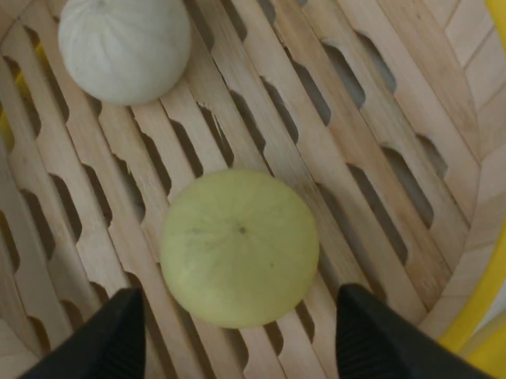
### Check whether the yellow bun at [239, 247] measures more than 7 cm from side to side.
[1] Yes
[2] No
[2] No

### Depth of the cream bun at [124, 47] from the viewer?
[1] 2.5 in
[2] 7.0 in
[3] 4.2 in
[2] 7.0 in

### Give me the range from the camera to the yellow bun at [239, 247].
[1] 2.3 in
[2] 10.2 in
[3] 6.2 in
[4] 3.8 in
[3] 6.2 in

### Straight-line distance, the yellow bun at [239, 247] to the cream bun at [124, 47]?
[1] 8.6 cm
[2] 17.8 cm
[1] 8.6 cm

